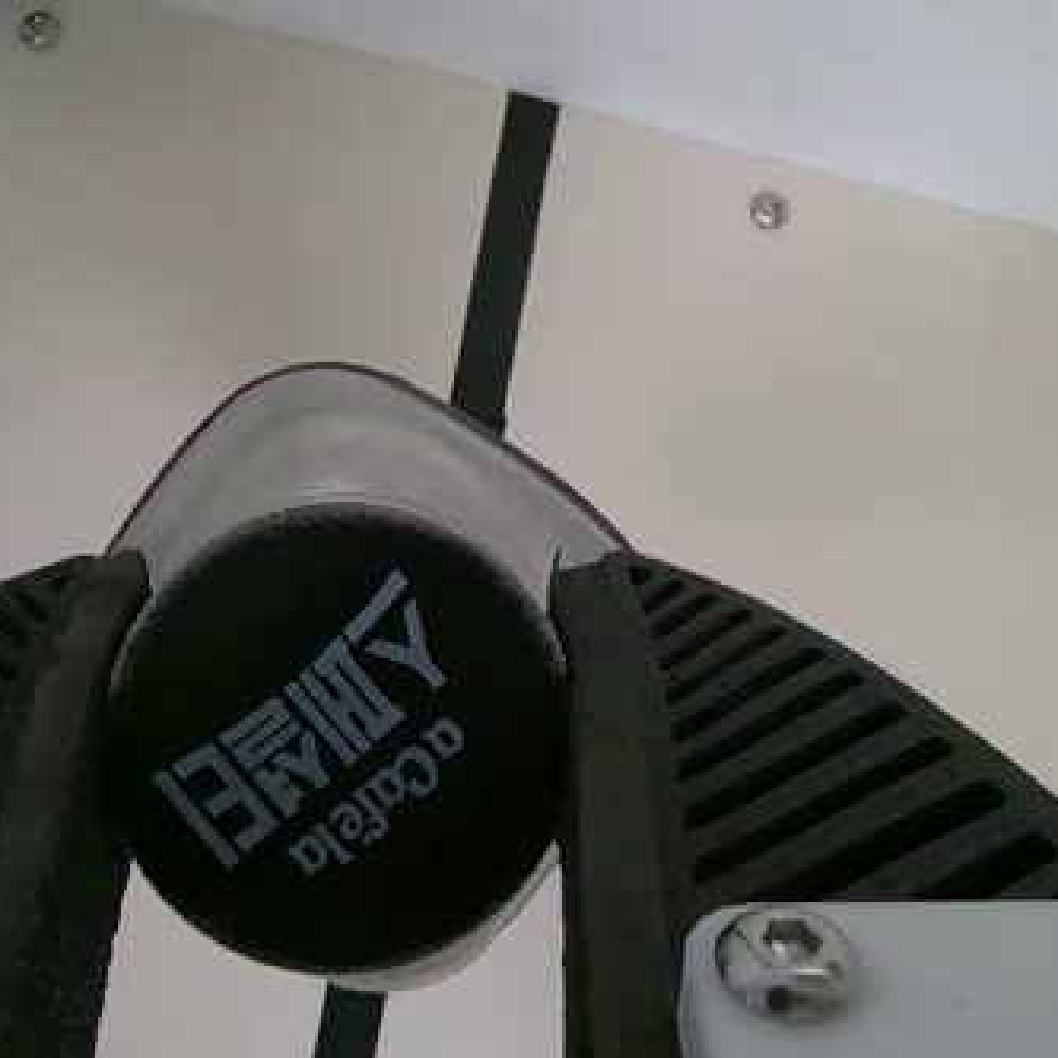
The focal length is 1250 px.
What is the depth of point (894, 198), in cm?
44.6
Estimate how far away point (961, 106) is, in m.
0.393
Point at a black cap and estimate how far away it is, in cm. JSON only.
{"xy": [332, 754], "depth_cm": 9.9}
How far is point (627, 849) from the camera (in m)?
0.079
